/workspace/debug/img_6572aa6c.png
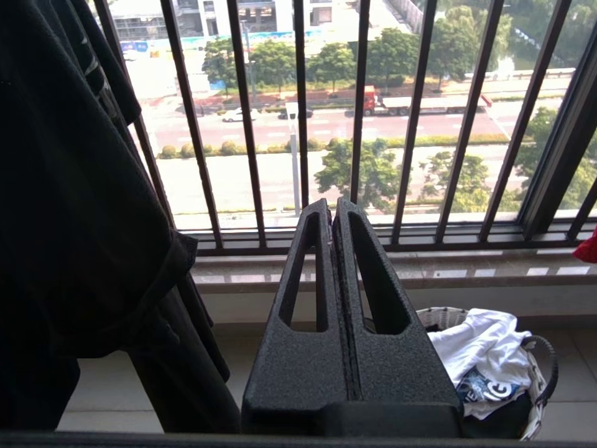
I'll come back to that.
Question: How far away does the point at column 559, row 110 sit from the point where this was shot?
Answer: around 102.3 cm

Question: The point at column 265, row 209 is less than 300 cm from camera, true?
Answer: yep

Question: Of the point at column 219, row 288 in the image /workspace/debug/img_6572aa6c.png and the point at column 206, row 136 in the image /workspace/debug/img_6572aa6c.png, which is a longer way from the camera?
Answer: the point at column 219, row 288 in the image /workspace/debug/img_6572aa6c.png

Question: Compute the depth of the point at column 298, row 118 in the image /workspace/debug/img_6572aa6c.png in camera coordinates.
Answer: around 99.7 cm

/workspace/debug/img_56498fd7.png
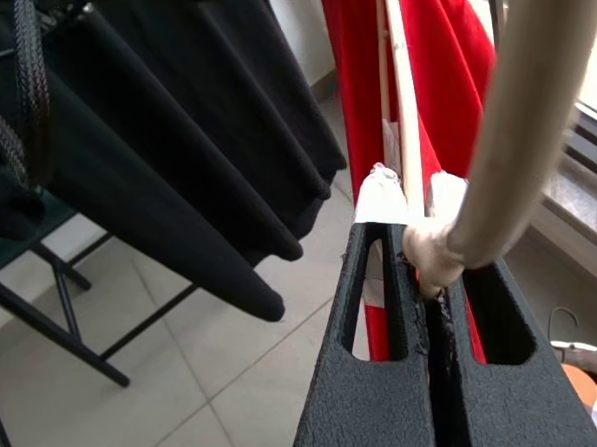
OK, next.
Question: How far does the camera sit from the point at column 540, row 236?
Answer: around 129.2 cm

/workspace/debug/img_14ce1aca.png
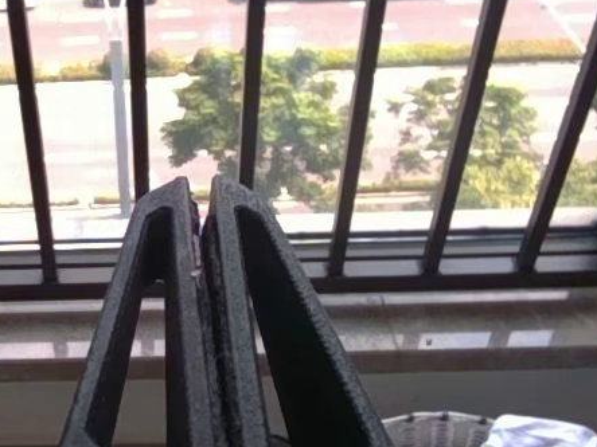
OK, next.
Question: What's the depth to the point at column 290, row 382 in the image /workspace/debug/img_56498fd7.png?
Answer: around 133.2 cm

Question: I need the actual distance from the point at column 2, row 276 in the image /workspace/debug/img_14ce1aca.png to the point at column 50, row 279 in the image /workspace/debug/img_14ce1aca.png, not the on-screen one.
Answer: around 7.0 cm

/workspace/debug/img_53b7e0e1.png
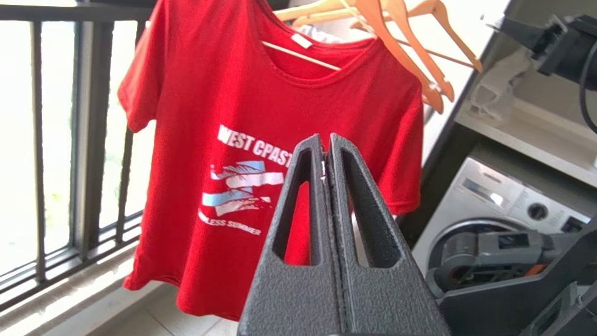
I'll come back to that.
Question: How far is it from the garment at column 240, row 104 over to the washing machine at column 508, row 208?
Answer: around 118.7 cm

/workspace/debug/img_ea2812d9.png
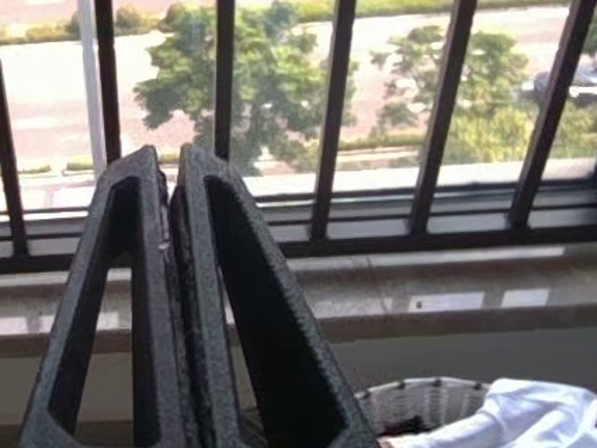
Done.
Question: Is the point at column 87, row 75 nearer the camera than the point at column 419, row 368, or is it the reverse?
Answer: the point at column 87, row 75

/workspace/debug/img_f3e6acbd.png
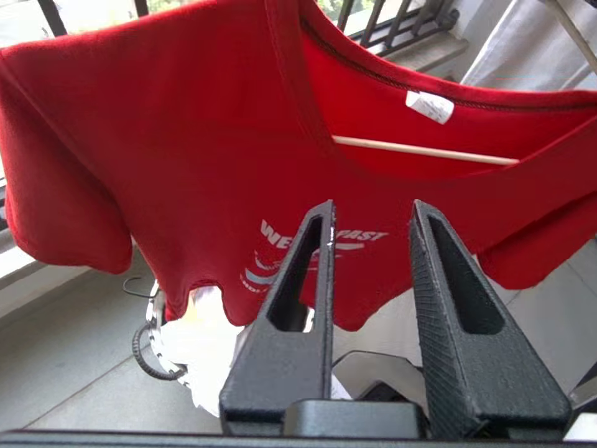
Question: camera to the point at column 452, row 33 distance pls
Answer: around 146.4 cm

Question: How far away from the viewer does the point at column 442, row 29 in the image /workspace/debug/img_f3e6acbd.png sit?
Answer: around 143.2 cm

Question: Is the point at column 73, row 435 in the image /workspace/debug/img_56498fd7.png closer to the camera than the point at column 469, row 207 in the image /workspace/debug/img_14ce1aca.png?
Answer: nope

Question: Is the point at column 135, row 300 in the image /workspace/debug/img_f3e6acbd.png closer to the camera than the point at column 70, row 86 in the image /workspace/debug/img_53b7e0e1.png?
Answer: nope

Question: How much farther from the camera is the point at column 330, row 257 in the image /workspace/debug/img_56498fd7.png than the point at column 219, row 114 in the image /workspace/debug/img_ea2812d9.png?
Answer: 36.3 cm

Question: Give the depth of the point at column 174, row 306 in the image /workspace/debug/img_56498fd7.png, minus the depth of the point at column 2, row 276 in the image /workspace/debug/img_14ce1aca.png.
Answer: 31.6 cm

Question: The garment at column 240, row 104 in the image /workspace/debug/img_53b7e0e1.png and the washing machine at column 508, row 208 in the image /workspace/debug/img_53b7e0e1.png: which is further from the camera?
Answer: the washing machine

